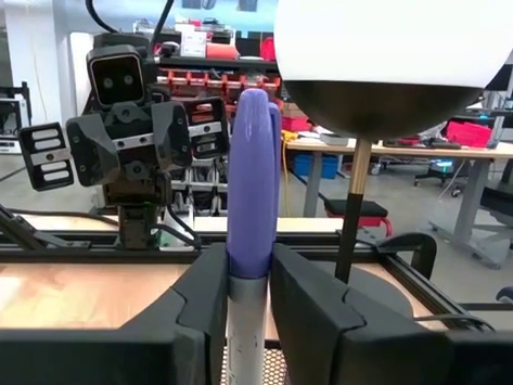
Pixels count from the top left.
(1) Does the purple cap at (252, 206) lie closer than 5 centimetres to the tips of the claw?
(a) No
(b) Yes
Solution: b
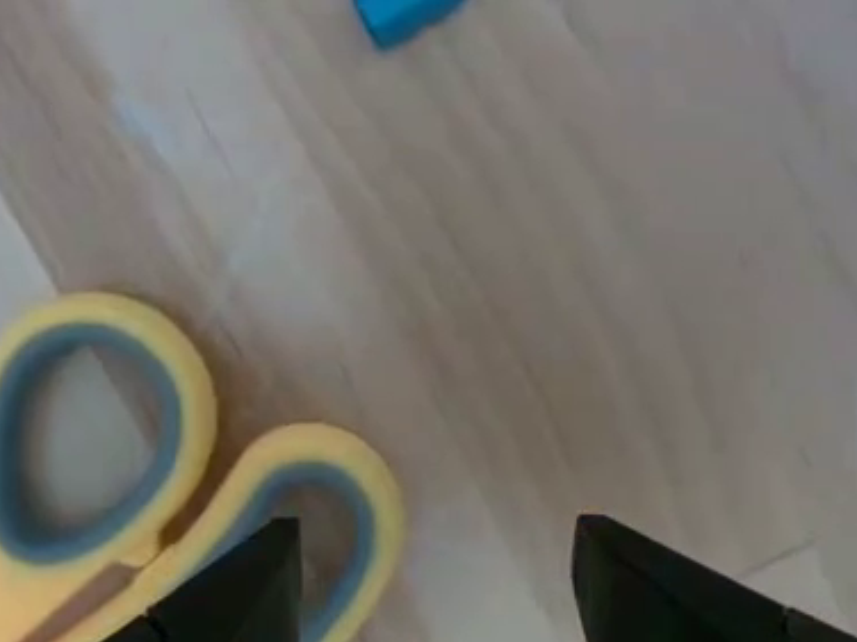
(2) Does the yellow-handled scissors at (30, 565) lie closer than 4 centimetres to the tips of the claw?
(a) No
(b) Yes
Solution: a
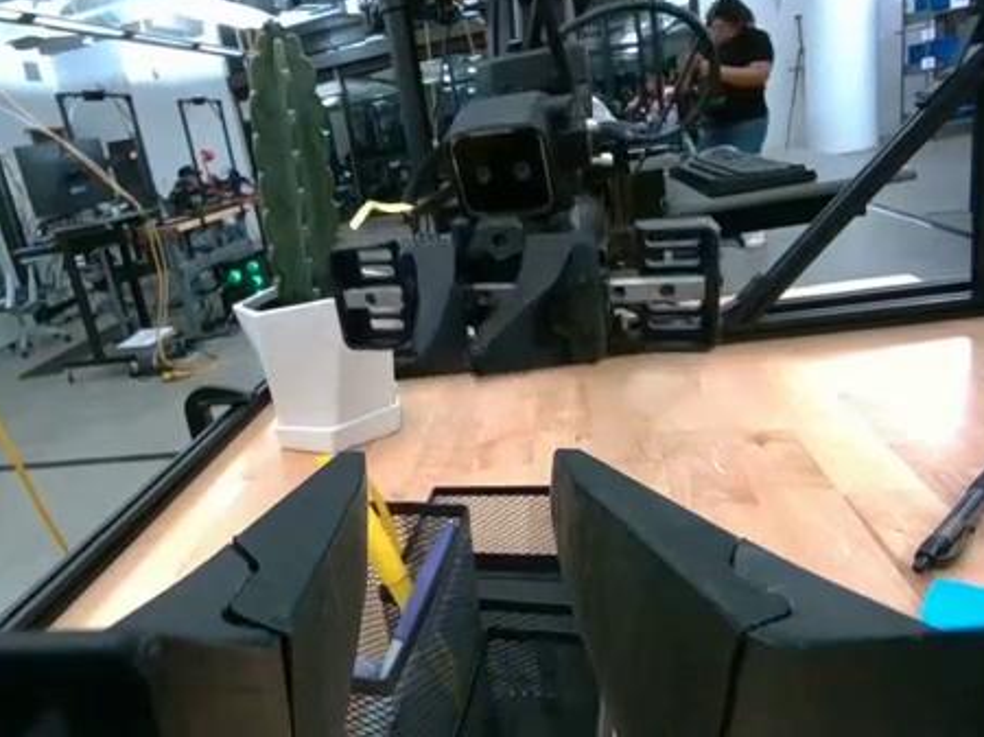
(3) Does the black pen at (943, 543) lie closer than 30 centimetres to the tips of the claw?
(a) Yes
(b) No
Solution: b
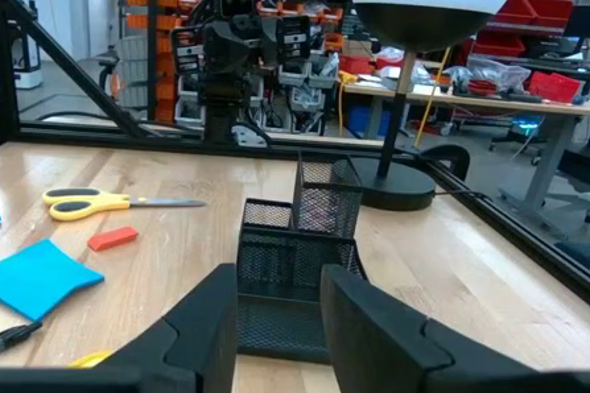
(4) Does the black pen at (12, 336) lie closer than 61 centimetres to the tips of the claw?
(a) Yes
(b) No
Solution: a
